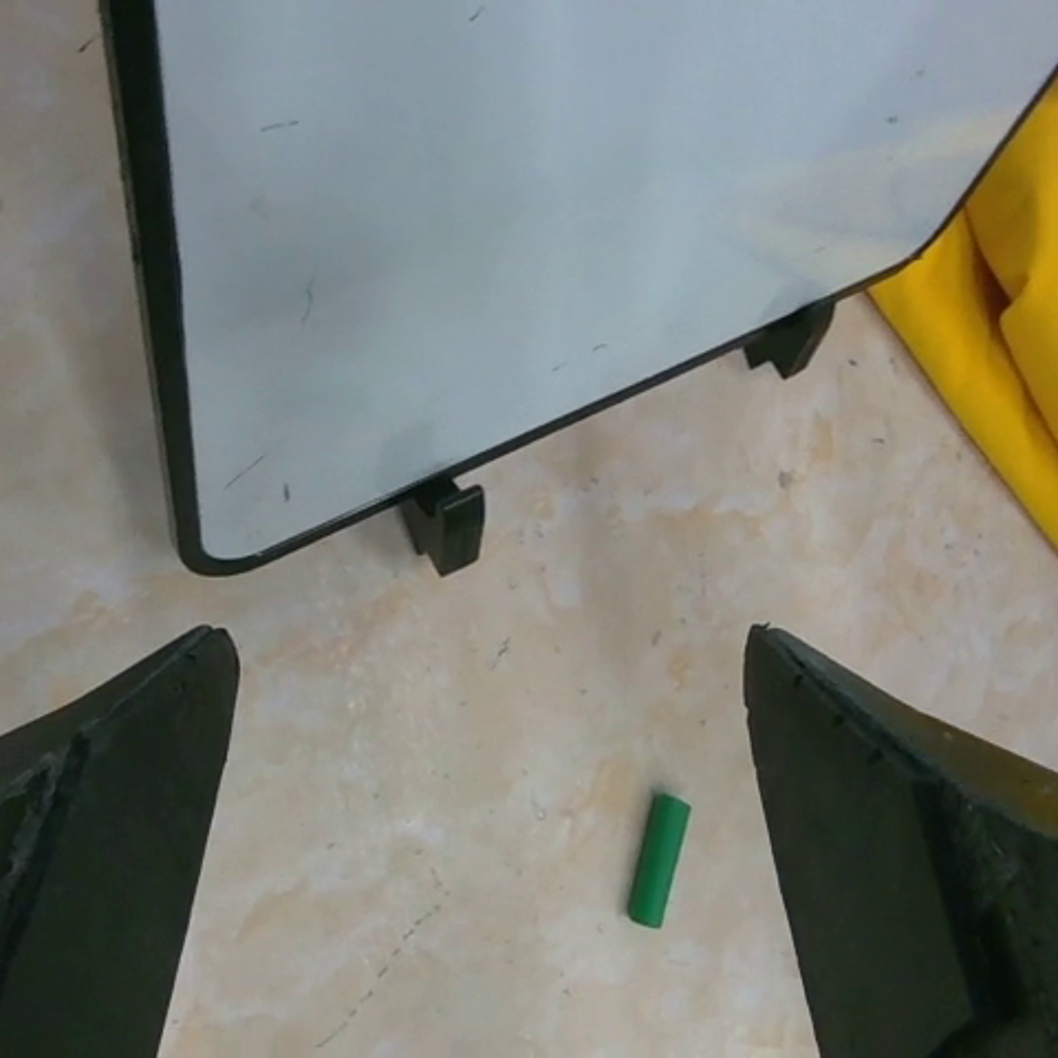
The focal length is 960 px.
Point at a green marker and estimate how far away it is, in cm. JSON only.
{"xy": [668, 814], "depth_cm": 31.4}
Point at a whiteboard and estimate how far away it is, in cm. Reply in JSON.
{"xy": [508, 197], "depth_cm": 18.5}
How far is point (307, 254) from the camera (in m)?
0.16
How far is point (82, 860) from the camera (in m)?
0.09
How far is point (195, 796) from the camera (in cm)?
12.8
